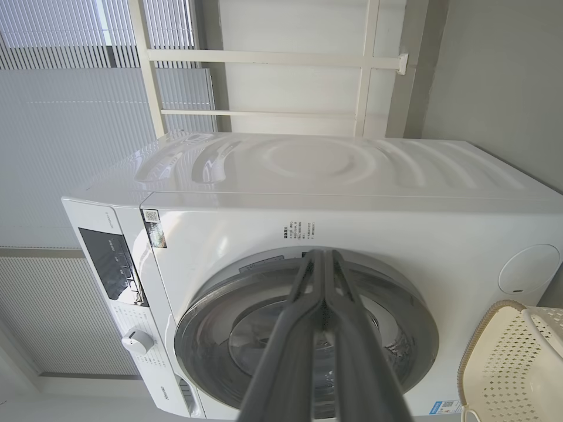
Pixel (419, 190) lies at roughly 44.3 cm from the camera.
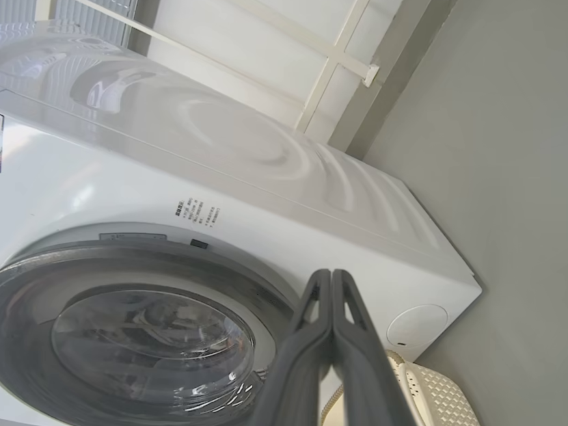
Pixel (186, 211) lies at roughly 39.7 cm from the camera.
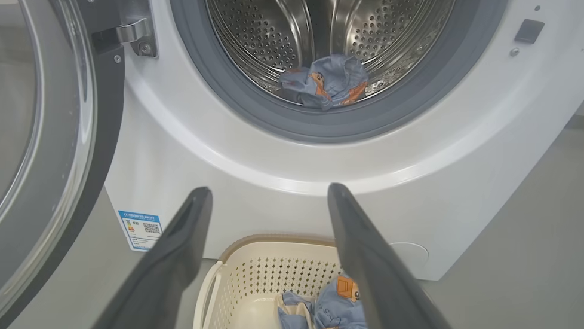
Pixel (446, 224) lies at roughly 45.5 cm from the camera.
